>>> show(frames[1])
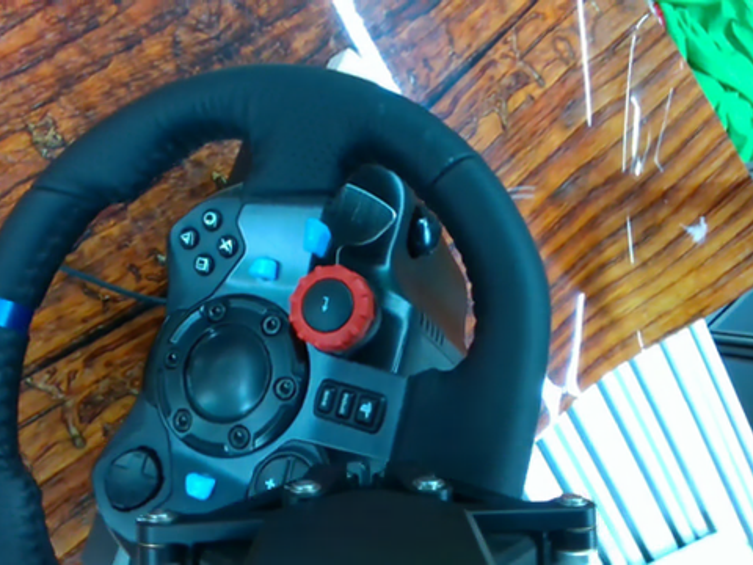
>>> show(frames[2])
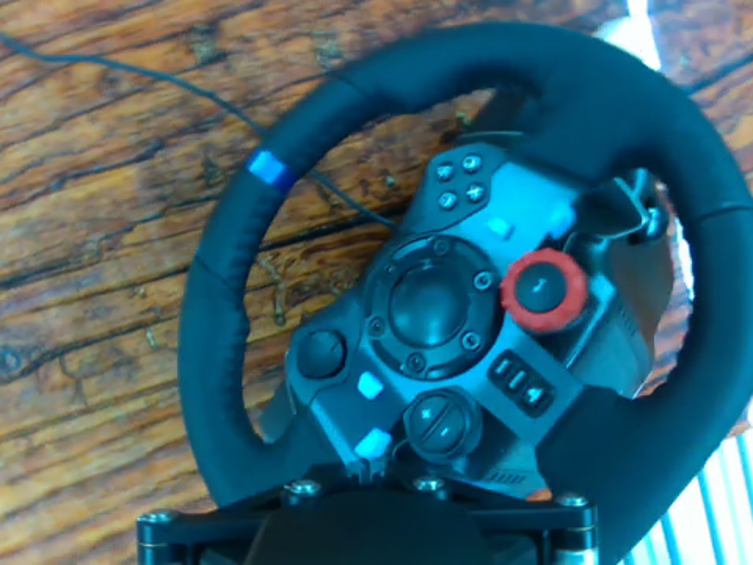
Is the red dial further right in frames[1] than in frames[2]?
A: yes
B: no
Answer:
B: no
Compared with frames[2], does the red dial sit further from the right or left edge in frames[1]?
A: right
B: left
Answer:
A: right
